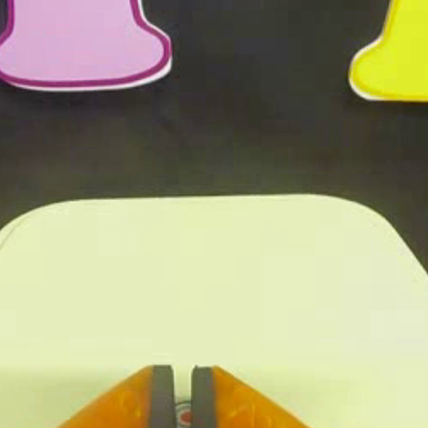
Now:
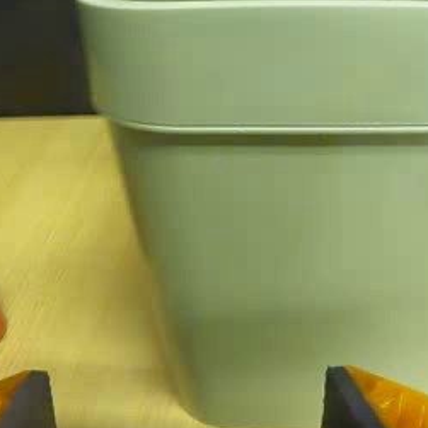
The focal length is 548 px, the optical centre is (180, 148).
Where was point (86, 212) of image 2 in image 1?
out of view
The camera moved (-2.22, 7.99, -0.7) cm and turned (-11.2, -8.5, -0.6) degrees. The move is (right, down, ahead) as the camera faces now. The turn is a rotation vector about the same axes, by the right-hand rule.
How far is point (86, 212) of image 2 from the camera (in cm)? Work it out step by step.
Match in image 1: out of view, so can't triangulate
Depth ≈ 32.8 cm
